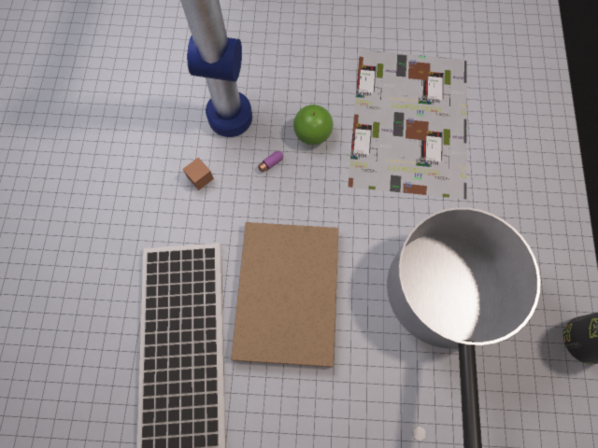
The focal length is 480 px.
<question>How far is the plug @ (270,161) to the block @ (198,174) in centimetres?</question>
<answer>12.7</answer>
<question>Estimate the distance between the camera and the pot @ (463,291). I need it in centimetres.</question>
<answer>78.2</answer>
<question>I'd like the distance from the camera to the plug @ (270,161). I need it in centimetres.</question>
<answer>84.0</answer>
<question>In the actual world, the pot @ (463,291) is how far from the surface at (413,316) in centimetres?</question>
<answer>15.0</answer>
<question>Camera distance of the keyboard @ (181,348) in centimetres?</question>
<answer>73.9</answer>
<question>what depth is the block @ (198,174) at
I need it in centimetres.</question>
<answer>81.4</answer>
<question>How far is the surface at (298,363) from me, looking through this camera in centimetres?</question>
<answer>72.8</answer>
